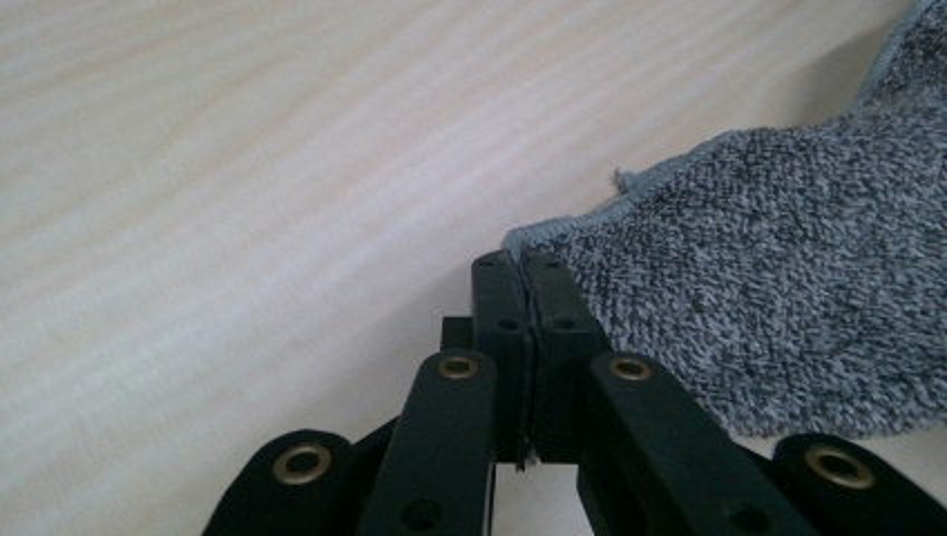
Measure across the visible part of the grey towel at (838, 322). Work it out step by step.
Physical span: about 9.8 cm
Opposite edges: (731, 132), (898, 429)
Span in pixels = sqrt((898 - 731)^2 + (429 - 132)^2) = 341 px
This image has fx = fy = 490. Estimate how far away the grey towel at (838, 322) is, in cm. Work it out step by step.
Depth = focal length * physical span / span in pixels = 490 * 9.8 / 341 = 14.1 cm
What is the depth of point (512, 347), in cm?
8.3
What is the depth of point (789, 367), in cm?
11.7
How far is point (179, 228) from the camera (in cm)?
14.1
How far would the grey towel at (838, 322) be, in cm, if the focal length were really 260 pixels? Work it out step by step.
Depth = focal length * physical span / span in pixels = 260 * 9.8 / 341 = 7.5 cm
